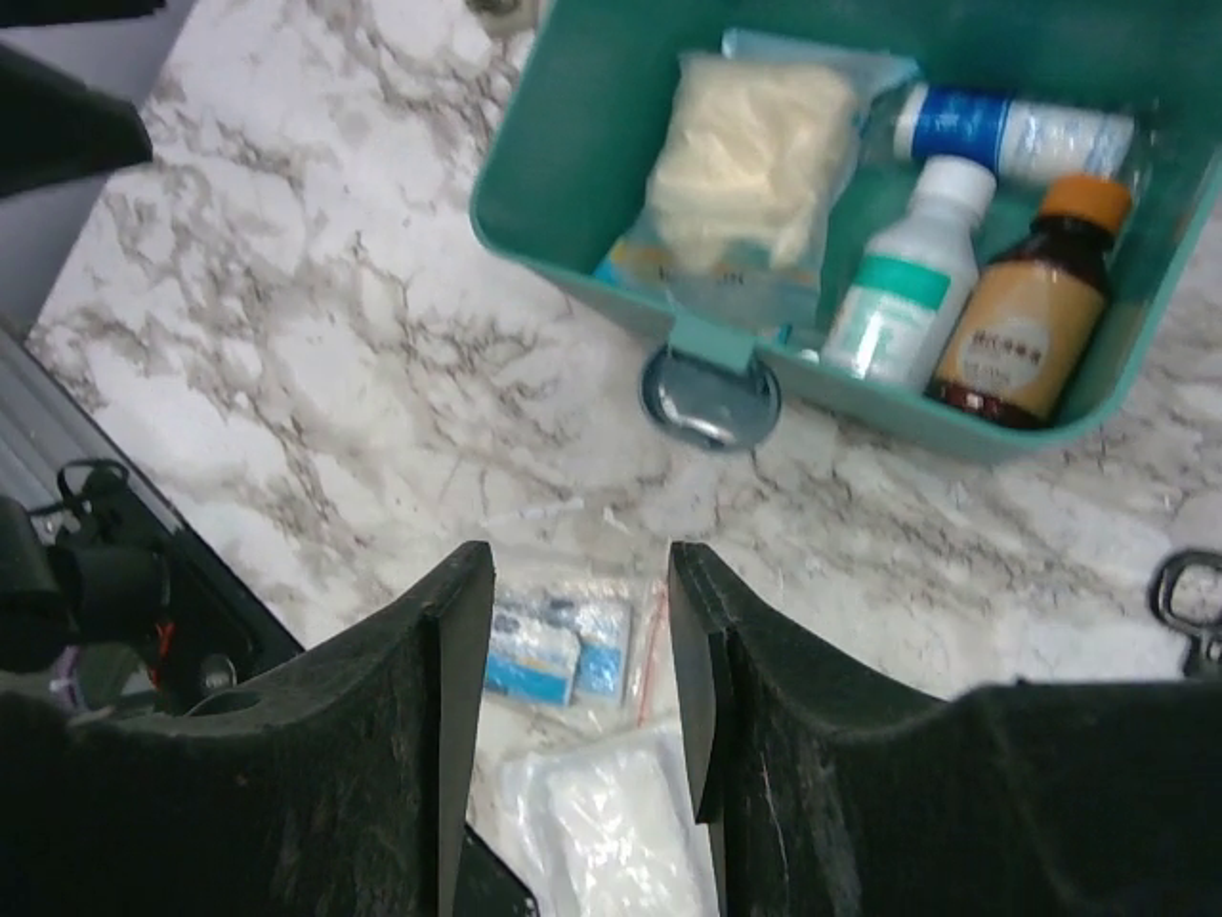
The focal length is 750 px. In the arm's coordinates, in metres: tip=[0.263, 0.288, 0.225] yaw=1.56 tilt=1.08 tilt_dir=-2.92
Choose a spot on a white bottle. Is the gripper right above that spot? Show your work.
White bottle: at (919, 272)
Spot straight below the gripper: (777, 566)
Gap right in the picture ≈ 0.069 m
Gap up in the picture ≈ 0.108 m
Picture right, in the arm's axes = (cos(yaw), sin(yaw)) = (cos(1.56), sin(1.56)) = (0.011, 1.000)
Picture up, in the arm's axes = (-sin(yaw), cos(yaw)) = (-1.000, 0.011)
Move = gap right × picture right + gap up × picture up = 0.069 × (0.011, 1.000) + 0.108 × (-1.000, 0.011) = (-0.107, 0.070) m
Goal = tip + move = (0.263, 0.288) + (-0.107, 0.070) = (0.156, 0.358) m
Length of the move = √((-0.107)² + 0.070²) = 0.128 m
Lined up (within 0.02 m)? 0.128 ≥ 0.02, so no
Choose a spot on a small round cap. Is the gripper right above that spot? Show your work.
Small round cap: at (951, 180)
Spot straight below the gripper: (777, 566)
Gap right in the picture ≈ 0.082 m
Gap up in the picture ≈ 0.145 m
Picture right, in the arm's axes = (cos(yaw), sin(yaw)) = (cos(1.56), sin(1.56)) = (0.011, 1.000)
Picture up, in the arm's axes = (-sin(yaw), cos(yaw)) = (-1.000, 0.011)
Move = gap right × picture right + gap up × picture up = 0.082 × (0.011, 1.000) + 0.145 × (-1.000, 0.011) = (-0.144, 0.084) m
Goal = tip + move = (0.263, 0.288) + (-0.144, 0.084) = (0.119, 0.372) m
Length of the move = √((-0.144)² + 0.084²) = 0.167 m
Lined up (within 0.02 m)? 0.167 ≥ 0.02, so no
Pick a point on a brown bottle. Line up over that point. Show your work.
Brown bottle: at (1033, 310)
Spot straight below the gripper: (777, 566)
Gap right in the picture ≈ 0.105 m
Gap up in the picture ≈ 0.088 m
Picture right, in the arm's axes = (cos(yaw), sin(yaw)) = (cos(1.56), sin(1.56)) = (0.011, 1.000)
Picture up, in the arm's axes = (-sin(yaw), cos(yaw)) = (-1.000, 0.011)
Move = gap right × picture right + gap up × picture up = 0.105 × (0.011, 1.000) + 0.088 × (-1.000, 0.011) = (-0.087, 0.106) m
Goal = tip + move = (0.263, 0.288) + (-0.087, 0.106) = (0.176, 0.394) m
Length of the move = √((-0.087)² + 0.106²) = 0.137 m
Lined up before moving (within 0.02 m)? 0.137 ≥ 0.02, so no
